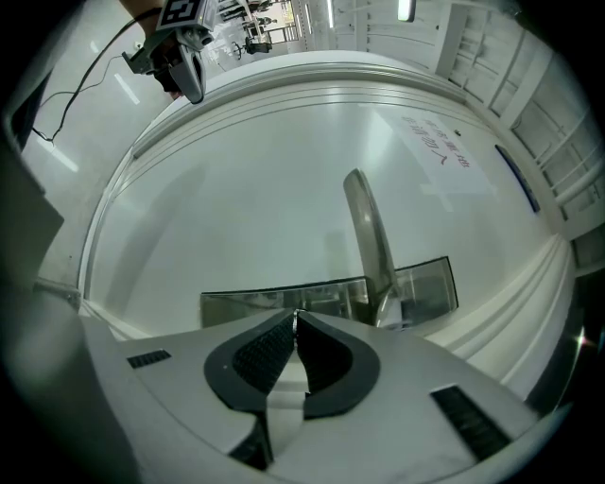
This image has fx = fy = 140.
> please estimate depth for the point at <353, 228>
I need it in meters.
0.174 meters
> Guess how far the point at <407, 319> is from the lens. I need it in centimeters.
12.4 centimeters
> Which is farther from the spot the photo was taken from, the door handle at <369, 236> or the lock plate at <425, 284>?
the lock plate
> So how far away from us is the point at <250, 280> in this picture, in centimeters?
16.8 centimeters
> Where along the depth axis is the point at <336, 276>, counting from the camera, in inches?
6.2 inches
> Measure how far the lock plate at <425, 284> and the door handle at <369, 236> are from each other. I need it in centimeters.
11.6 centimeters
